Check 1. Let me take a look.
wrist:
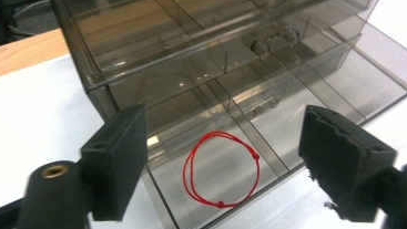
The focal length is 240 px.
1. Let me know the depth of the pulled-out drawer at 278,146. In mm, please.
211 millimetres.
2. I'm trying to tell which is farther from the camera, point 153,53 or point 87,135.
Point 87,135.
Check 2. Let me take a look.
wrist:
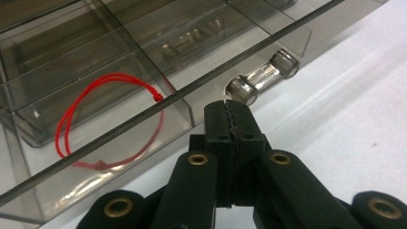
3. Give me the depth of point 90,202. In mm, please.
129 millimetres.
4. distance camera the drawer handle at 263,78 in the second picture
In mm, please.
107 millimetres.
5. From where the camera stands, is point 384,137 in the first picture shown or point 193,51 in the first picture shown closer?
Point 193,51 in the first picture shown.
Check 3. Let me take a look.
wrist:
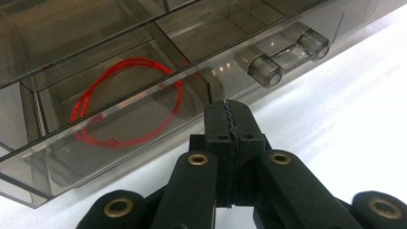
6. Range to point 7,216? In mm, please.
131 millimetres.
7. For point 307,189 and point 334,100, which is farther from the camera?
Point 334,100.
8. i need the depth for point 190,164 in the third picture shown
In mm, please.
66 millimetres.
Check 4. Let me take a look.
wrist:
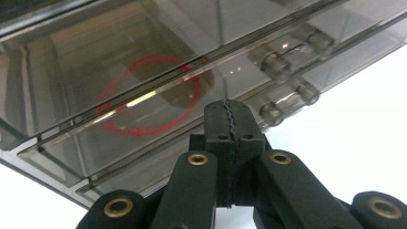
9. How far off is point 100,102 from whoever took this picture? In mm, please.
80 millimetres.
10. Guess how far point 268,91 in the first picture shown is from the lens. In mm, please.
210 millimetres.
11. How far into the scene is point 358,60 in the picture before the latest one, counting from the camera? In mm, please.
164 millimetres.
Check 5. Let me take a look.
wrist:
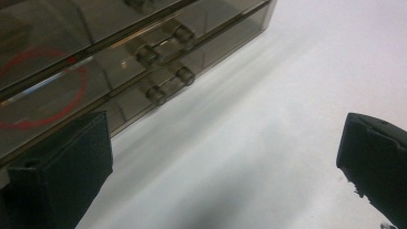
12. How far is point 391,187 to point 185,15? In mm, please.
119 millimetres.
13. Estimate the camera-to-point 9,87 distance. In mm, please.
91 millimetres.
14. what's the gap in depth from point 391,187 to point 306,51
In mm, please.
146 millimetres.
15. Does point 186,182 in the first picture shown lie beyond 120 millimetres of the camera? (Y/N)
Y.
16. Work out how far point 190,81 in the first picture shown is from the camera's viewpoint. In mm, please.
151 millimetres.
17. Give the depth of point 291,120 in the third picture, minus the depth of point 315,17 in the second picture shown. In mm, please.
37 millimetres.
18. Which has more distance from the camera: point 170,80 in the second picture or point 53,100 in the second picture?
Point 170,80 in the second picture.
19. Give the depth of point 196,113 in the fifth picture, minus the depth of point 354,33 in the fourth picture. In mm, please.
46 millimetres.
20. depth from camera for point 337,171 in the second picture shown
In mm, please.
127 millimetres.
